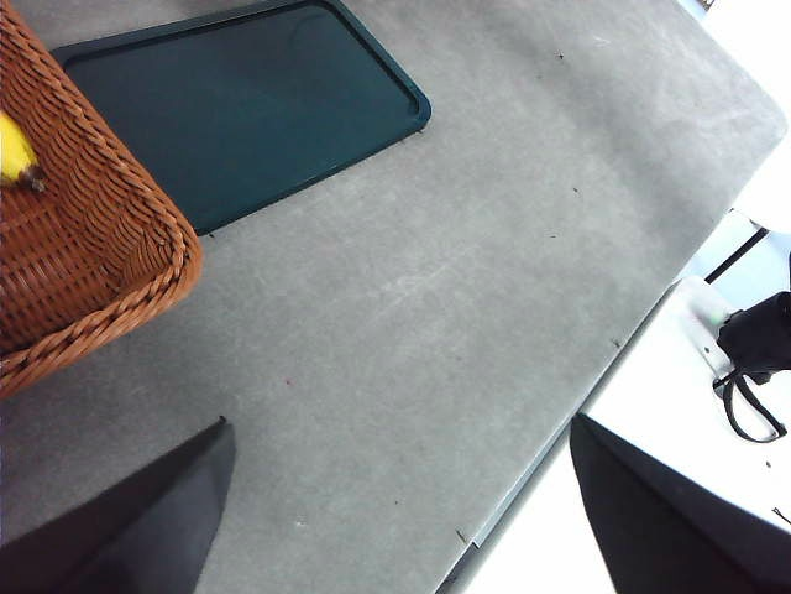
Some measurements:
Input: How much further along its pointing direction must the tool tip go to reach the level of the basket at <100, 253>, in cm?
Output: 20.4 centimetres.
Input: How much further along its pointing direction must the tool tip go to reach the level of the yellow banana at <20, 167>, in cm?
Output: 19.4 centimetres.
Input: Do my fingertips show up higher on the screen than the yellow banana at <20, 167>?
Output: No.
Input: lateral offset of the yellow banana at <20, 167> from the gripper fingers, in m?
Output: Left 0.202 metres.
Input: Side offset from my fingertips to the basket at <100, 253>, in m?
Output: Left 0.174 metres.
